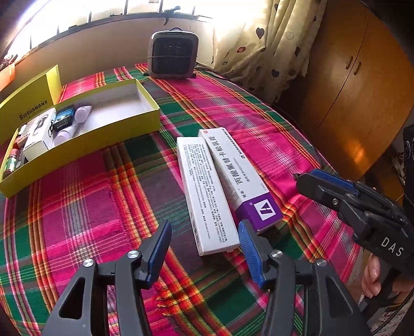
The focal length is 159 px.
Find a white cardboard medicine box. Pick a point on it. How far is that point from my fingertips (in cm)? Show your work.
Where the fingertips would meet: at (205, 222), depth ≈ 13.1 cm
White cardboard medicine box: at (207, 191), depth ≈ 13.8 cm
Ahead = object depth - fingertip depth = 13.8 - 13.1 = 0.7 cm
Right of the fingertips ≈ 0.2 cm
Down from the fingertips ≈ -2.6 cm
Straight-line distance = sqrt(ahead^2 + right^2 + down^2) = sqrt(0.7^2 + 0.2^2 + (-2.6)^2) = 2.7 cm
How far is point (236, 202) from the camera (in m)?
0.15
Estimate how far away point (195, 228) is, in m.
0.12
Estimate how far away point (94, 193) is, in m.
0.14
